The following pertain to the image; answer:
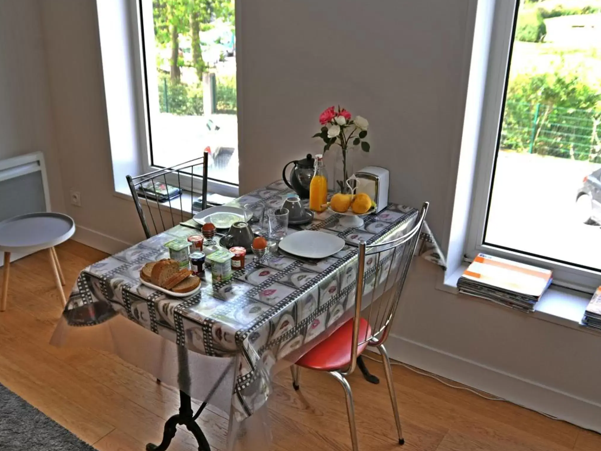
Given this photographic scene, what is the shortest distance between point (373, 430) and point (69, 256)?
226 cm

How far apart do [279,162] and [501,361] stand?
1.26m

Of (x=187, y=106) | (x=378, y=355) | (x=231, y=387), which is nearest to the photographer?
(x=231, y=387)

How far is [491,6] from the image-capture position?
2273 mm

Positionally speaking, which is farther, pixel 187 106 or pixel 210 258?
pixel 187 106

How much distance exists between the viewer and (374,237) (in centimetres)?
217

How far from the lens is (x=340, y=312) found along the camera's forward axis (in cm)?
204

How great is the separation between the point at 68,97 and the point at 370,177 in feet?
6.81

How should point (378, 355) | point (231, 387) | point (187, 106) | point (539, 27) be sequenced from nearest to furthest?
point (231, 387) → point (539, 27) → point (378, 355) → point (187, 106)

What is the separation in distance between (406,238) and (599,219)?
3.13ft

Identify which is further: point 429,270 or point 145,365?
point 429,270

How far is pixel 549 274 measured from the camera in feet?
8.01

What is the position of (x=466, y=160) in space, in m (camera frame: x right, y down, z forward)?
(0.64, -0.25, 2.41)

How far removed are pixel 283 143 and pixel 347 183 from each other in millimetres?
443

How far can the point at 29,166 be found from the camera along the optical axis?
3.48m

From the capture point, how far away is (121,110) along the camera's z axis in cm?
342

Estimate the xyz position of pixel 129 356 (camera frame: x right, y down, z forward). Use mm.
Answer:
(-583, 445, 1997)

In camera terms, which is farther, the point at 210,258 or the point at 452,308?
the point at 452,308

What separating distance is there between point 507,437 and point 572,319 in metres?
0.50

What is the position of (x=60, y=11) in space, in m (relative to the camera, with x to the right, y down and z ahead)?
(-1.36, -1.20, 3.33)

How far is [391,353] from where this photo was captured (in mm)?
2757

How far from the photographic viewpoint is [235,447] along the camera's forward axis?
172 centimetres

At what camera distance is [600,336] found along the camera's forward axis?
7.38 ft
